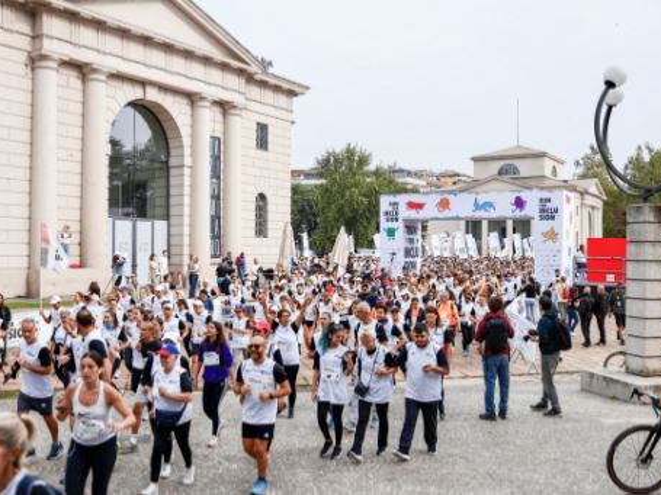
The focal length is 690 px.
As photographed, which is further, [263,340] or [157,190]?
[157,190]

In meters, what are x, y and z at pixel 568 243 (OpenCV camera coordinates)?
(8.59, -0.16, 25.01)

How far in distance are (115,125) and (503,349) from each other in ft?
67.9

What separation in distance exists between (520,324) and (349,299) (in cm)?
391

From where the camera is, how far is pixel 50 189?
2326 cm

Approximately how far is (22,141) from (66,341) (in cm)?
1494

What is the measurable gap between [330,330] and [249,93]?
25.1m

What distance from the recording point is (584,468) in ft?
26.9

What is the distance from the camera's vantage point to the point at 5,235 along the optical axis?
22351mm

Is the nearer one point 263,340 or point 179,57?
point 263,340

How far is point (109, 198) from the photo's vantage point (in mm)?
27125

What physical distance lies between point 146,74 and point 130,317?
56.1ft

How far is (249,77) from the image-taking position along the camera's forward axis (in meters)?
31.9

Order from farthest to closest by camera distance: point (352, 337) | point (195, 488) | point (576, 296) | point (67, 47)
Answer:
point (67, 47) > point (576, 296) > point (352, 337) > point (195, 488)

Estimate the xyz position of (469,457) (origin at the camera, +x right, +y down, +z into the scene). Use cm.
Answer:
(174, 263, 862)

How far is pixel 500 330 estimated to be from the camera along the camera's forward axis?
10.7 meters

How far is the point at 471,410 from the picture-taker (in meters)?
11.4

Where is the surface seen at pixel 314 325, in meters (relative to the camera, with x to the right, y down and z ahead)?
(-0.36, 1.77, 15.51)

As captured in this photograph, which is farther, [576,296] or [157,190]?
[157,190]

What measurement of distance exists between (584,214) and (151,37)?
60.5 m

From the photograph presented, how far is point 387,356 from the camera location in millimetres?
8586

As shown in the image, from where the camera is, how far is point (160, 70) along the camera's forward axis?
89.1 ft

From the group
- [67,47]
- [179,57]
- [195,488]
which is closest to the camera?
[195,488]
